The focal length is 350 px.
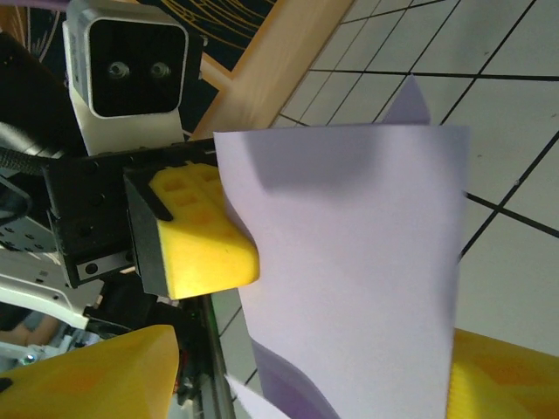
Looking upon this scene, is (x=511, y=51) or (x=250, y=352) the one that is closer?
(x=511, y=51)

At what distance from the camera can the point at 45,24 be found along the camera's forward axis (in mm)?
572

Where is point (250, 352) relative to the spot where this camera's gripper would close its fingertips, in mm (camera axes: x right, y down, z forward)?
(-34, 120, 288)

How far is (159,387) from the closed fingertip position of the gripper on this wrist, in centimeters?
3.3

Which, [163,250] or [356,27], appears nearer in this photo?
[163,250]

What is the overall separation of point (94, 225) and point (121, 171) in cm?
2.9

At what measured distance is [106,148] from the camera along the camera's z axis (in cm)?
17.0

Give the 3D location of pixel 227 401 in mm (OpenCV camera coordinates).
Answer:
(-56, 203, 369)

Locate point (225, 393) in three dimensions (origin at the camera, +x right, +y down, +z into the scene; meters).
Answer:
(-0.059, 0.200, 0.380)

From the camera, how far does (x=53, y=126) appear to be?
0.20 m

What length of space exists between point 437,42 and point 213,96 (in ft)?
1.47

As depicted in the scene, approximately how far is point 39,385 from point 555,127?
293 millimetres

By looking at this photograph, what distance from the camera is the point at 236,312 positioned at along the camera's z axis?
0.45 meters

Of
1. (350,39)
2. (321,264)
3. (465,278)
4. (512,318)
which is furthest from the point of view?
(350,39)

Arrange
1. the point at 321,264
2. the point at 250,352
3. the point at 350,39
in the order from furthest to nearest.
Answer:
the point at 350,39
the point at 250,352
the point at 321,264

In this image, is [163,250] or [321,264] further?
[163,250]

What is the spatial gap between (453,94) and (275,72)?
1.543 ft

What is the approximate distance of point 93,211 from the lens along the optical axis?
0.528ft

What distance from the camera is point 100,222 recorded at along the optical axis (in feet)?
0.54

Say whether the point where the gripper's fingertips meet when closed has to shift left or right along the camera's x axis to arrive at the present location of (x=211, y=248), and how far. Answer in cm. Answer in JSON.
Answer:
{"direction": "left", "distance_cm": 2.7}

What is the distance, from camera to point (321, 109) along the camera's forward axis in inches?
20.85

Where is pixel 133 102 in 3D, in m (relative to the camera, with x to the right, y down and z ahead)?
(-0.067, -0.051, 0.157)

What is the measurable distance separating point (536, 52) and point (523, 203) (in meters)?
0.13

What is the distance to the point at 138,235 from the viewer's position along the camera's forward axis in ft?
0.50

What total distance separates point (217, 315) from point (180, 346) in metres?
0.06

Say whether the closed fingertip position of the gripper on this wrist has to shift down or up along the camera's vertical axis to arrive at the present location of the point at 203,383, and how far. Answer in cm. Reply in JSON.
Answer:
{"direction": "down", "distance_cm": 17.6}

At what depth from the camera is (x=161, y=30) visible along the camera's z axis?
0.14 metres
